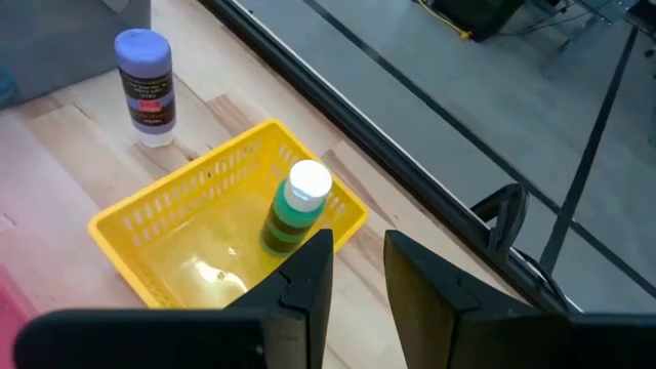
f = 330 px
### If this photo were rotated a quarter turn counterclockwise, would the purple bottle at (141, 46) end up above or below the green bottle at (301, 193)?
below

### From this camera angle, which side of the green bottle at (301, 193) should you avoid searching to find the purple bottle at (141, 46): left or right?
right

